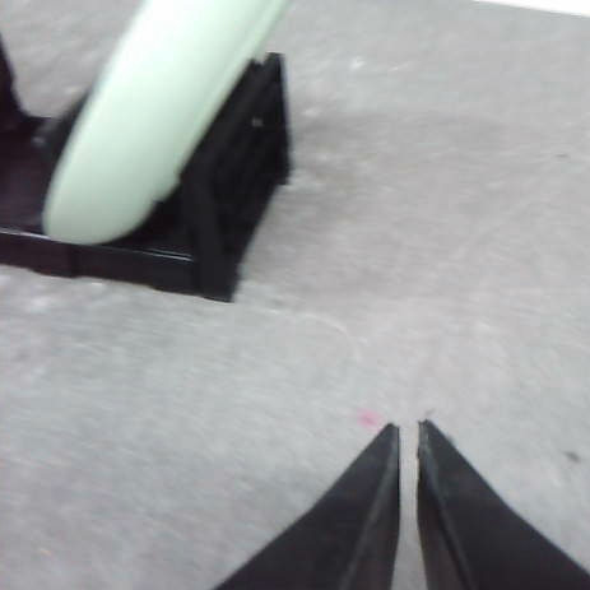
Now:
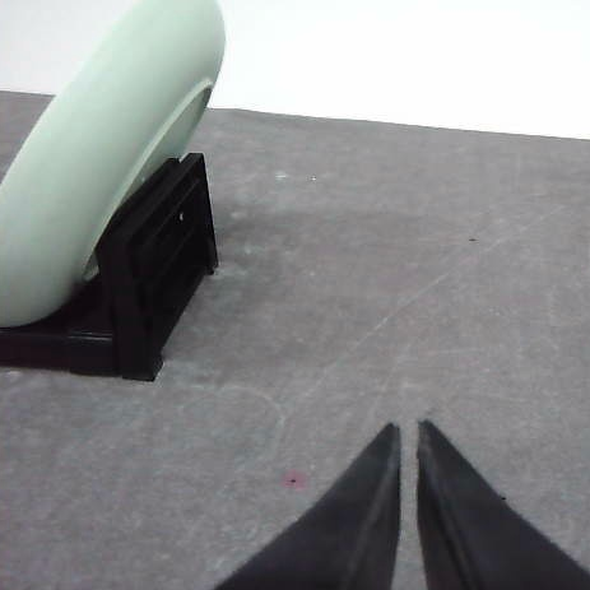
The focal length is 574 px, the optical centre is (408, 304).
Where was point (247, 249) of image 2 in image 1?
[322, 155]
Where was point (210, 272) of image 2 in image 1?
[284, 181]
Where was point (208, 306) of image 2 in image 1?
[283, 221]
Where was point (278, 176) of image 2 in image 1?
[354, 64]
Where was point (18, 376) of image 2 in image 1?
[102, 288]
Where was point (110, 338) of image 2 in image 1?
[190, 258]
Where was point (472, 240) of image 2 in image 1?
[561, 156]
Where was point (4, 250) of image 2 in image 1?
[87, 181]
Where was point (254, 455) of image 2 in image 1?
[330, 390]
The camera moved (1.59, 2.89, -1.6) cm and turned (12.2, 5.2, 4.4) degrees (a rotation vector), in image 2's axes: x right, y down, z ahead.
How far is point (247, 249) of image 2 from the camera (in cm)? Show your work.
Same point in image 1: (322, 155)
Lens distortion: small
Without the rotation = (322, 155) rotated by (-12.2, -5.2, -4.4) degrees = (265, 288)
Disparity in y = 288 − 249 = 39 px
Pixels from centre = 288 − 304 = -16 px
Depth = (focal length × move down − pixels from centre × move ahead) ÷ disparity = (574 × 2.89 − (-16) × (-1.6)) ÷ 39 = (1658.86 − 25.6) ÷ 39 = 1633.26 ÷ 39 = 41.9 cm
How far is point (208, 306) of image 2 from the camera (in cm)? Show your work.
Same point in image 1: (283, 221)
Lens distortion: small
Without the rotation = (283, 221) rotated by (-12.2, -5.2, -4.4) degrees = (227, 355)
Disparity in y = 355 − 306 = 49 px
Pixels from centre = 355 − 304 = 51 px
Depth = (focal length × move down − pixels from centre × move ahead) ÷ disparity = (574 × 2.89 − 51 × (-1.6)) ÷ 49 = (1658.86 − (-81.6)) ÷ 49 = 1740.46 ÷ 49 = 35.5 cm
